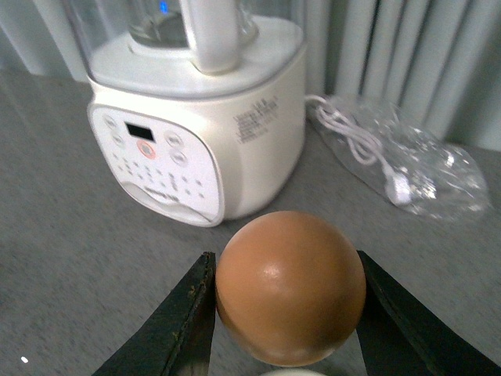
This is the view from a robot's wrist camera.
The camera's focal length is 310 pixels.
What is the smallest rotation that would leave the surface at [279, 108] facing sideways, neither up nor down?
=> ~3 degrees
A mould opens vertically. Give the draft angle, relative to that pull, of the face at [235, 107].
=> ~7 degrees
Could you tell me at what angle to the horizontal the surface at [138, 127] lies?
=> ~88 degrees
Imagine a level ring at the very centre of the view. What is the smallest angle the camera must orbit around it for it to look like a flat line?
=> ~45 degrees
